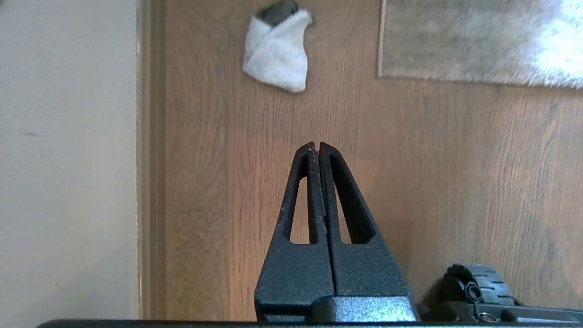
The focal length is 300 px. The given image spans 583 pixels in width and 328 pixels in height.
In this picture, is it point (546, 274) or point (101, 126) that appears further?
point (546, 274)

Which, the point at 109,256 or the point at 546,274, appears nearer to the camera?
the point at 109,256

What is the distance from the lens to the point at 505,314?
0.408m

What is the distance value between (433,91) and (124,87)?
535 mm

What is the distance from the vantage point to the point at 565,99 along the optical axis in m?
0.561

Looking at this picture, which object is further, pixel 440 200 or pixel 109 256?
pixel 440 200

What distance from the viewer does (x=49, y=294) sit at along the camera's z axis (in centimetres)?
34.3

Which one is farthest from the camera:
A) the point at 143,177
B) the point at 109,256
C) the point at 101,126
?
the point at 143,177

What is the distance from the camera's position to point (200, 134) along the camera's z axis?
1.880 ft

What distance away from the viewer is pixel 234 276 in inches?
24.03

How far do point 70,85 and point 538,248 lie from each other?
83.5 cm

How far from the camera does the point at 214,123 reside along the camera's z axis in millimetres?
571

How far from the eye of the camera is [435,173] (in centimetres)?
58.2

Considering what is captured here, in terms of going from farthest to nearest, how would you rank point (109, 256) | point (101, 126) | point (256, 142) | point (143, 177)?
point (256, 142), point (143, 177), point (109, 256), point (101, 126)

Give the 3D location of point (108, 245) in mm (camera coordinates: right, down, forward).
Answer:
(-273, 114, 446)

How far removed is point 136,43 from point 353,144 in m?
0.411

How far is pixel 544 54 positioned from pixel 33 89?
0.772 meters

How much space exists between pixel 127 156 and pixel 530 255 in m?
0.782

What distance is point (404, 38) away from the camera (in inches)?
21.36

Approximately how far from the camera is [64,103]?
0.333m

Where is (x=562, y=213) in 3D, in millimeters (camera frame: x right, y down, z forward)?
(540, 87, 587)

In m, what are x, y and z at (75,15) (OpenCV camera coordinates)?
(-0.247, -0.177, 0.341)

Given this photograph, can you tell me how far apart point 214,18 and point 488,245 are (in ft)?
2.274
